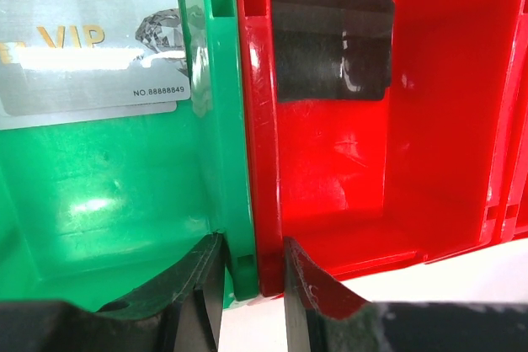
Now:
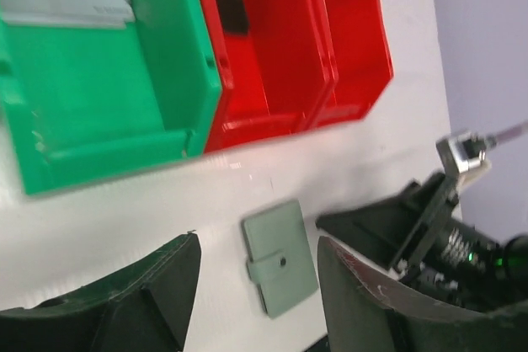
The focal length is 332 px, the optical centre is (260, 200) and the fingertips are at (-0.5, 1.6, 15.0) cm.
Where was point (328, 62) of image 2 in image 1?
[501, 212]
